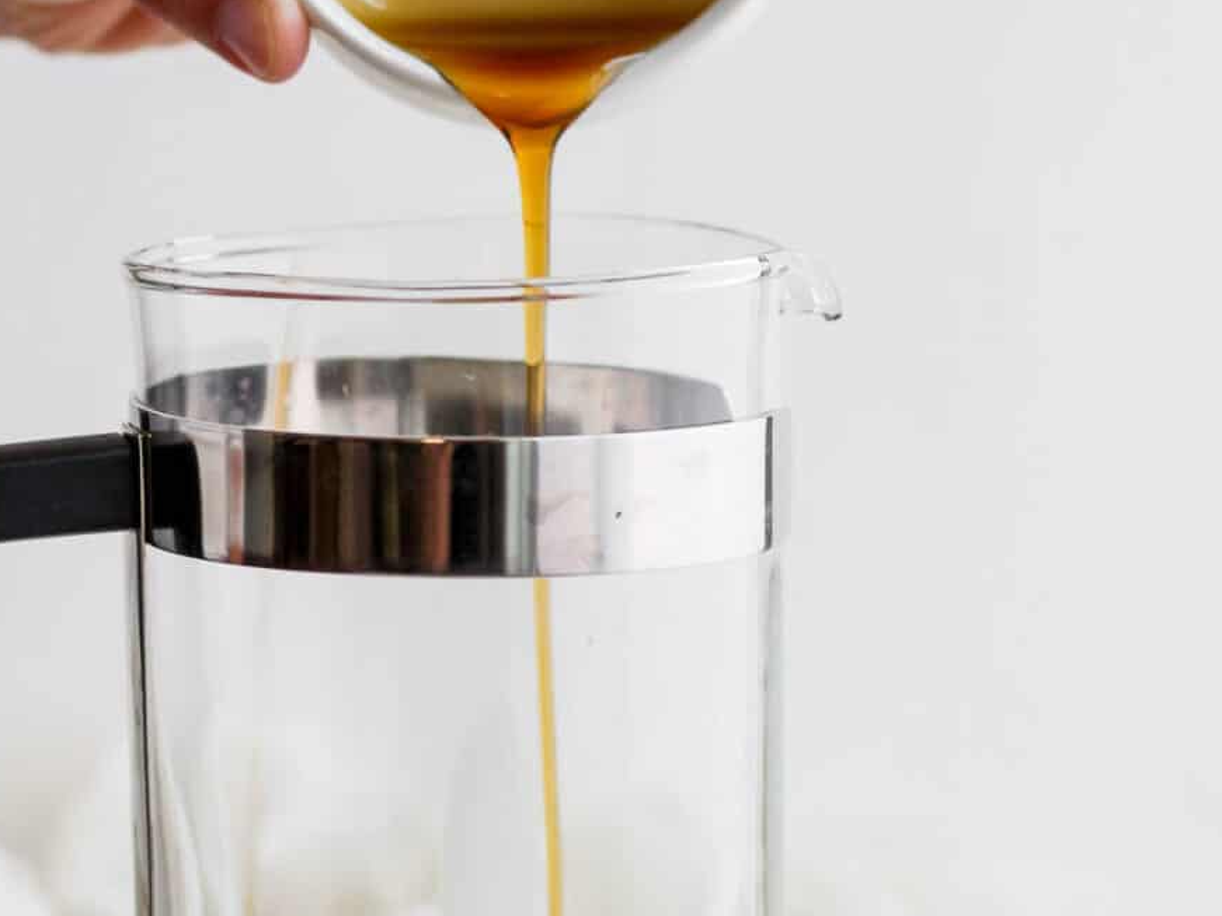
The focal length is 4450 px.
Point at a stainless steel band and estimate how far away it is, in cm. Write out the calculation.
Location: (458, 470)
Opposite edges: (143, 462), (784, 479)
Size in the image = √((784 - 143)² + (479 - 462)²) = 641 px
Physical size ≈ 9.8 cm
Depth = focal length × physical size / size in the image = 4450 × 9.8 / 641 = 68.0 cm
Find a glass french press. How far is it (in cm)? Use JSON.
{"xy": [408, 854], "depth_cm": 71.5}
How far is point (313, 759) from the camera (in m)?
0.715
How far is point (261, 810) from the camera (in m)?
0.718
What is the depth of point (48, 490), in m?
0.692
